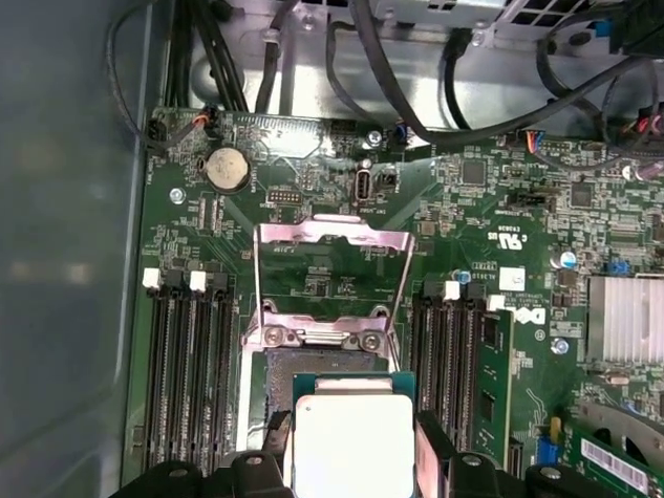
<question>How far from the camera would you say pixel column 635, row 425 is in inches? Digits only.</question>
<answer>6.2</answer>
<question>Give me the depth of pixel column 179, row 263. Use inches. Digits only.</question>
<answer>7.9</answer>
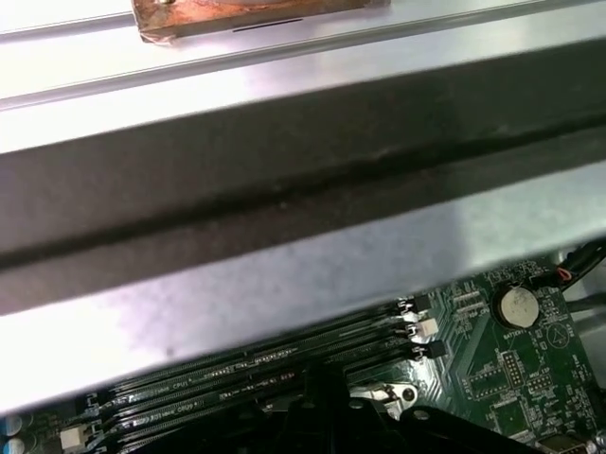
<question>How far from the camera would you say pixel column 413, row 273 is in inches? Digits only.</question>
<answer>1.2</answer>
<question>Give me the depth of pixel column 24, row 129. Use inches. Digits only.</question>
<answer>7.7</answer>
